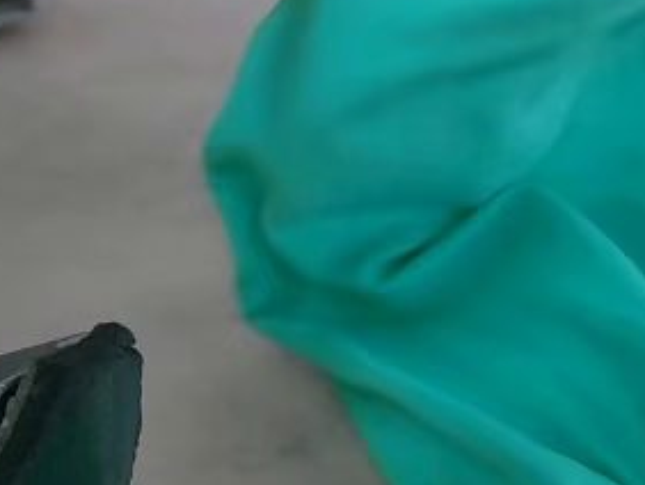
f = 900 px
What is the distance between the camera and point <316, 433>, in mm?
230 mm

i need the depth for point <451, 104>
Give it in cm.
21.0 cm

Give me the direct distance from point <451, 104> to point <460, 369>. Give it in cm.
7.0 cm

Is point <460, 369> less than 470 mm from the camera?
yep

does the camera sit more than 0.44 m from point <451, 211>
nope

